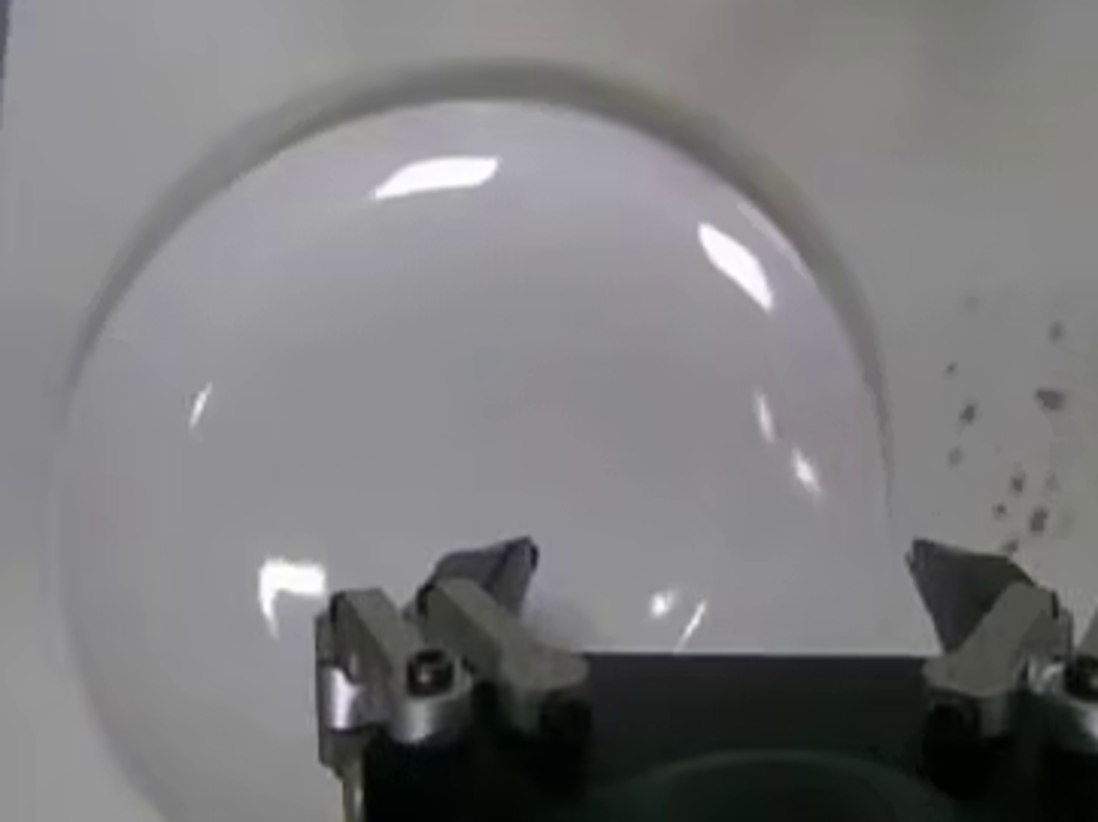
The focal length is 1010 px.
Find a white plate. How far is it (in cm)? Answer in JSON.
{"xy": [480, 335], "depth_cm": 39.9}
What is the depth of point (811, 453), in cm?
42.1
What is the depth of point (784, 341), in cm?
41.6
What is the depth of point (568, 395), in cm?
40.7
